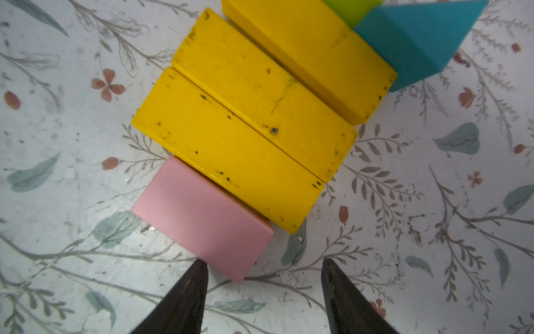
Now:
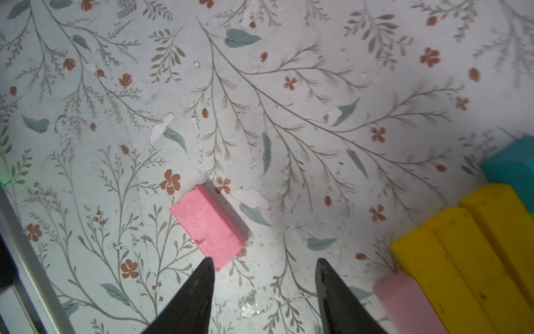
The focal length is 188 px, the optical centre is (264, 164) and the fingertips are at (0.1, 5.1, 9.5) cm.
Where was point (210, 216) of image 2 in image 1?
out of view
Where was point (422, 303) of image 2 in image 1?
[192, 182]
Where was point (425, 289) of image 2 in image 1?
[192, 159]
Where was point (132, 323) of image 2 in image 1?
out of view
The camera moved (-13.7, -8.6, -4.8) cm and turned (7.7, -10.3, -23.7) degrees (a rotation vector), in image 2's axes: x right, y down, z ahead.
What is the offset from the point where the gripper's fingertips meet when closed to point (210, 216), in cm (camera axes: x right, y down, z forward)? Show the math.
Same point in image 1: out of view, so can't triangulate
Estimated depth ≈ 14.7 cm
Right of the camera ≈ -4.2 cm
Down from the camera ≈ 3.7 cm
Offset = (right, down, depth) - fingertips = (-4.2, 3.7, 14.7) - (0.1, 5.1, 9.5) = (-4.3, -1.4, 5.2) cm
Between the fingers? no
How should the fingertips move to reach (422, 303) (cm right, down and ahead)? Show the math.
Same point in image 1: (192, 182)
Lens distortion: small
With the camera's turn undone = (192, 182) rotated by (-7.7, 10.3, 23.7) degrees = (221, 183)
Shift in x = 221 - 422 = -201 px
Pixels from centre = 221 - 264 = -43 px
Depth = (focal length · move right - pixels from centre · move ahead) / shift = (188 · (-13.7) - (-43) · (-4.8)) / (-201) = (-2575.6 - 206.4) / (-201) = -2782 / (-201) = 13.8 cm
Right of the camera ≈ 11.6 cm
Down from the camera ≈ 9.5 cm
Offset = (right, down, depth) - fingertips = (11.6, 9.5, 13.8) - (0.1, 5.1, 9.5) = (11.5, 4.4, 4.3) cm
Between the fingers? no
